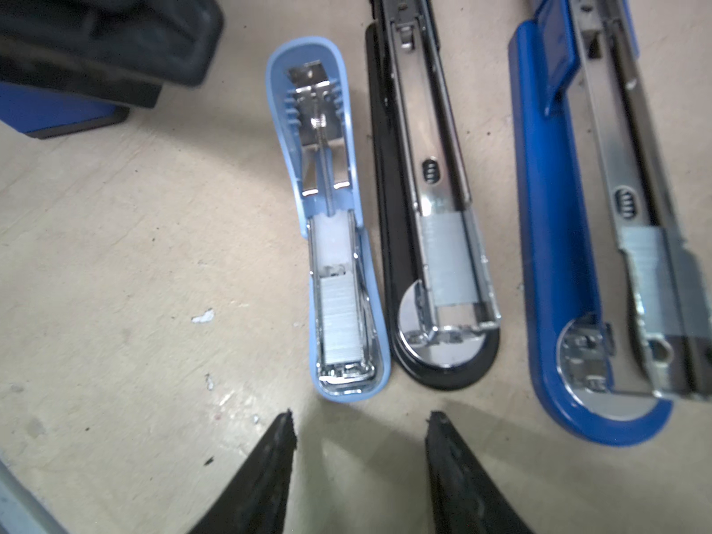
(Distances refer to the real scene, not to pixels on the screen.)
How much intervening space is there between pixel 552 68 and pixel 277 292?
0.128 metres

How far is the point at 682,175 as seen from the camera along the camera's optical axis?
107 millimetres

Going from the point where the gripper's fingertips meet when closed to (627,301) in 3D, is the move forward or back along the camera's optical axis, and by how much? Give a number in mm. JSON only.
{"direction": "back", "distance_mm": 20}

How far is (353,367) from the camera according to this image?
0.096 metres

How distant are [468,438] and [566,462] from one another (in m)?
0.029

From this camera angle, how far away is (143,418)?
116 millimetres

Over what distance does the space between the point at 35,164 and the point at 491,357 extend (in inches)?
9.41

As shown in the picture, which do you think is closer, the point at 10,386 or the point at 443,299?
the point at 443,299

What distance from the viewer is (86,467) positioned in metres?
0.115

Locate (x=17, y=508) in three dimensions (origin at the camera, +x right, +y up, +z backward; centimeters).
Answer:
(-12.7, -8.5, -11.6)

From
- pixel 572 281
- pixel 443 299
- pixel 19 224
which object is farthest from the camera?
pixel 19 224

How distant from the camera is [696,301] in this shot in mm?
69

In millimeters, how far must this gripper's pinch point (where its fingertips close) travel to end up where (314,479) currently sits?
23

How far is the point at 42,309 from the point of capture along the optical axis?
0.137 m

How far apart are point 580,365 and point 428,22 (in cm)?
12.2

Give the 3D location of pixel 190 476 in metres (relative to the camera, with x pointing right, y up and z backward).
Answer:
(-0.058, -0.069, -0.108)

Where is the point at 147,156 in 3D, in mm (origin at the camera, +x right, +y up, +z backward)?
(-105, 52, -152)

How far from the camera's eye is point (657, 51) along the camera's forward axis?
12.2cm

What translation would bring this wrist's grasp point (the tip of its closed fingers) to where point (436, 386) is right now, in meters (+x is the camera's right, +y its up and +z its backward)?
(0.025, 0.014, -0.001)

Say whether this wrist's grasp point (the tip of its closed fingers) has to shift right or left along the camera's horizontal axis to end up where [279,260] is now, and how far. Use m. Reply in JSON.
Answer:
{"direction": "left", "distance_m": 0.032}

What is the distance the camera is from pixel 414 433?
0.327ft

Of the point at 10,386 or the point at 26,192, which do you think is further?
the point at 26,192

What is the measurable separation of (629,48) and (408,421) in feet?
0.434

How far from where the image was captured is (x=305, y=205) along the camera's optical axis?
108 millimetres

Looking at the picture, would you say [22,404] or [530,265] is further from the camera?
[22,404]

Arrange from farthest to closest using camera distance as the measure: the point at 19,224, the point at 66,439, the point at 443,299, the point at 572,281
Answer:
the point at 19,224 → the point at 66,439 → the point at 572,281 → the point at 443,299

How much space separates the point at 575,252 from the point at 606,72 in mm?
55
